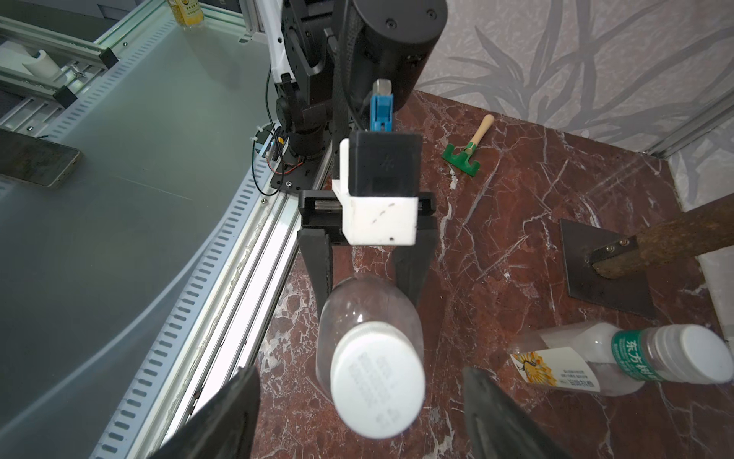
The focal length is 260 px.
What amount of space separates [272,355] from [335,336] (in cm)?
26.5

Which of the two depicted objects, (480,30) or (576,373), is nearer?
(576,373)

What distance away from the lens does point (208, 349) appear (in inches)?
14.04

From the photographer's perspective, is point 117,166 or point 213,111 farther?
point 213,111

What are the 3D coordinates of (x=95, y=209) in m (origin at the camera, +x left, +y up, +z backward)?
(0.434, 0.035, -0.426)

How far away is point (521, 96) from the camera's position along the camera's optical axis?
0.62 metres

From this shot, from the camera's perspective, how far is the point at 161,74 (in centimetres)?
56.5

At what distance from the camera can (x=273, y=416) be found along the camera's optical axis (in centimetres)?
33.0

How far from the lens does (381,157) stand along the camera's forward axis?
0.11 m

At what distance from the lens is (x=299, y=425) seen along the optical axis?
0.33 m

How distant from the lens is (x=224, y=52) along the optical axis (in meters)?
0.61

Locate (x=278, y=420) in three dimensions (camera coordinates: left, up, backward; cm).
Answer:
(10.2, -22.4, -32.9)

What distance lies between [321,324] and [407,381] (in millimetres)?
69

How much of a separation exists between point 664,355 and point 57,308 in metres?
0.69

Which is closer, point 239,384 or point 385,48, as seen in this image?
point 239,384

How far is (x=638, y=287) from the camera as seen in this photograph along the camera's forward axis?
441mm

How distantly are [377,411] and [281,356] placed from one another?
0.970 feet

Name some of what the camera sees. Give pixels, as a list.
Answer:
- rounder bottle (370, 314)
